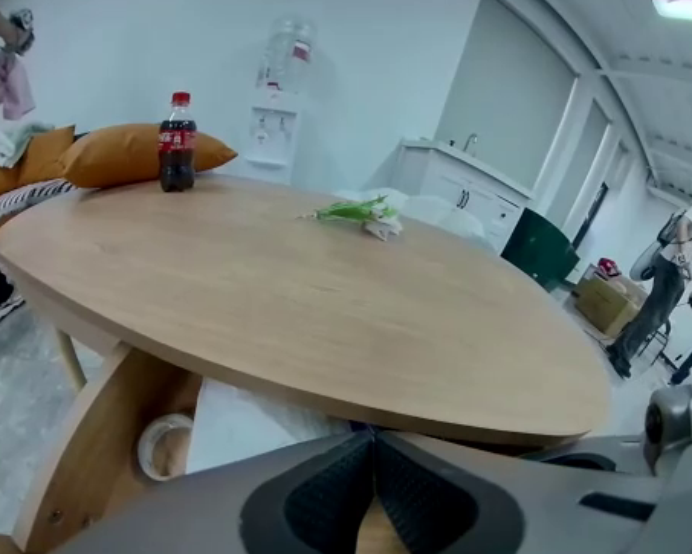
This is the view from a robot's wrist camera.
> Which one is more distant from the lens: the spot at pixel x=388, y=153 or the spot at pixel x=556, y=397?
the spot at pixel x=388, y=153
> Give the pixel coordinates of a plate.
I can't tell, because I don't see any plate.
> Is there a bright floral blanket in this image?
no
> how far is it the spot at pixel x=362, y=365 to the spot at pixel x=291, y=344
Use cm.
4 centimetres
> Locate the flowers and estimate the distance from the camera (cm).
x=359, y=212, 30 centimetres
